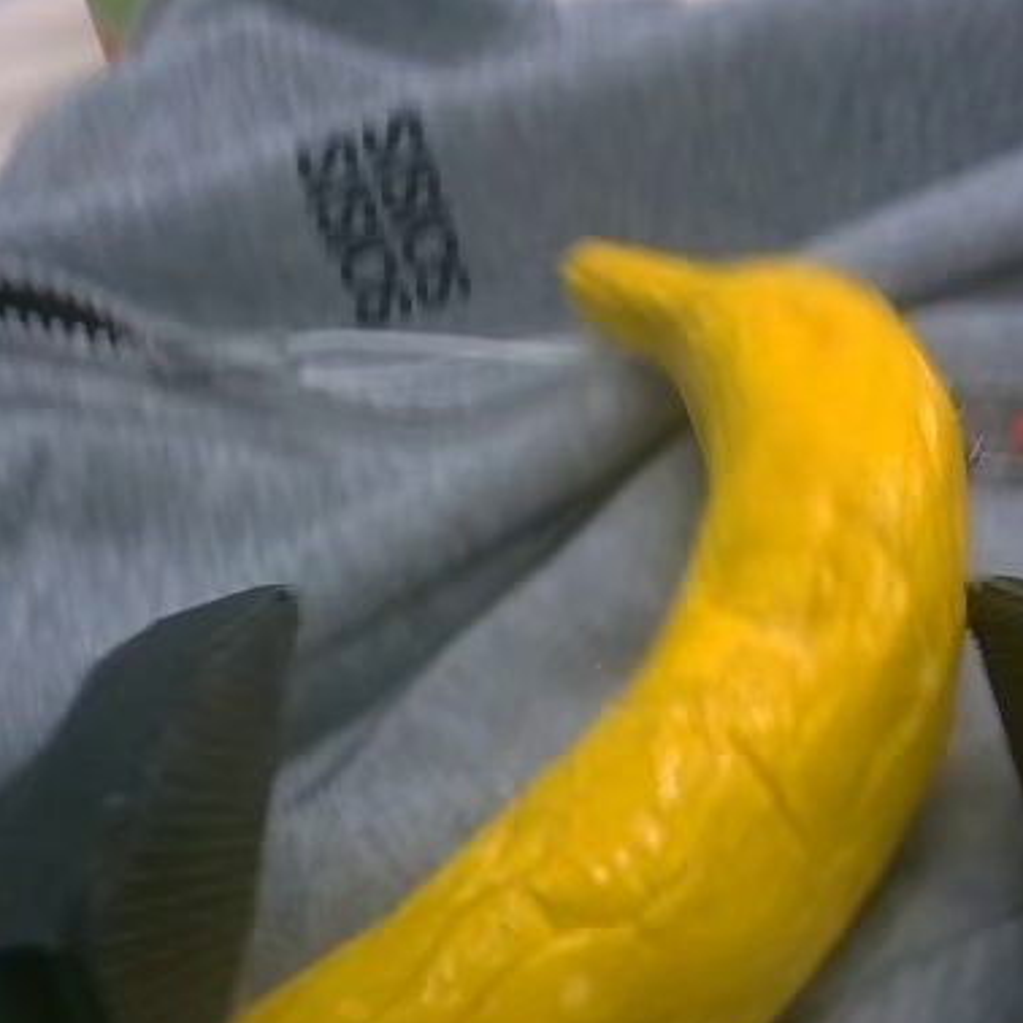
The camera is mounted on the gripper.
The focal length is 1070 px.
* **length estimate for the small printed logo (inches):** 1.2
* **required jaw opening for the small printed logo (inches):** 0.8
* **lens-to-small printed logo distance (inches):** 6.7
